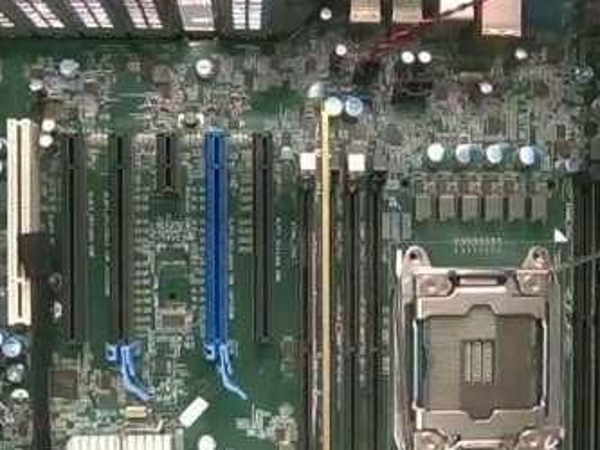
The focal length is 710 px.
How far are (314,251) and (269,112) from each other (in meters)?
0.06

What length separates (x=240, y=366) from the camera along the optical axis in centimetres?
31.0

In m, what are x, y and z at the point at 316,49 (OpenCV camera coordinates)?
(0.007, -0.077, 0.319)

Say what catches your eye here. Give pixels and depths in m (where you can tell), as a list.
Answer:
- ram [325,292]
- empty processor socket [478,366]: 0.316 m

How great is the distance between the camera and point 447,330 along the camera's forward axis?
315 mm

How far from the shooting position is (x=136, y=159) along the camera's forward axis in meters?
0.31

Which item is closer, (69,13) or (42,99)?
(69,13)

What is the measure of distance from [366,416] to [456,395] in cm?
4.1

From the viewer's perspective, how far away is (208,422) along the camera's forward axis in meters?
0.31

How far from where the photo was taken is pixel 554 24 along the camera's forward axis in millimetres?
327

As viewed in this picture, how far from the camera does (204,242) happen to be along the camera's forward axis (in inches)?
12.25

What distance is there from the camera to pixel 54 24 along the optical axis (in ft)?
0.97

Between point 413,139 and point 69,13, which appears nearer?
point 69,13

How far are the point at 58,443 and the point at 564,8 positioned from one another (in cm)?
29.6

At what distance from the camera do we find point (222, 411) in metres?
0.31

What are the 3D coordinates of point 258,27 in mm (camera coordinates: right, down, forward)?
(-18, -83, 304)

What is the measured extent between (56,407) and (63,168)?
0.10 metres
